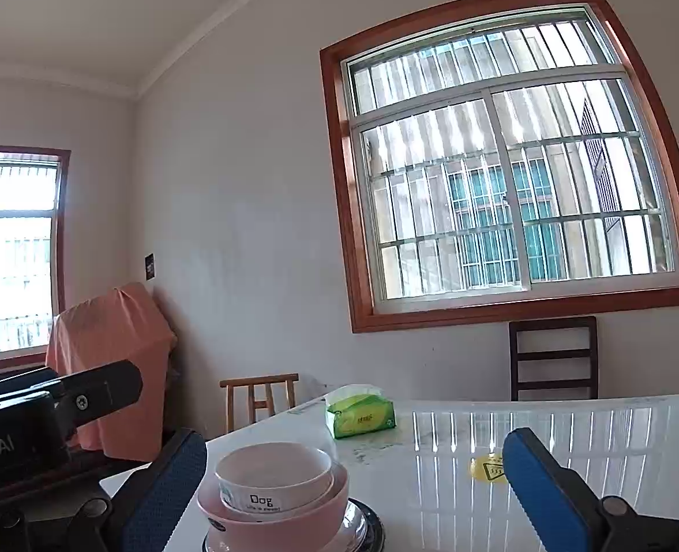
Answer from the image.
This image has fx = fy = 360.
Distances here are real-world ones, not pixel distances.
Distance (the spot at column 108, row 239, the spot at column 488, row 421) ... 3.23 meters
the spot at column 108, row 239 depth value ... 2.71 meters
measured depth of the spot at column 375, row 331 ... 1.54 meters
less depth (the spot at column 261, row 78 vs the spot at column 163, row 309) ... the spot at column 261, row 78
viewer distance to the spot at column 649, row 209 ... 1.07 meters
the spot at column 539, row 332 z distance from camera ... 1.15 meters
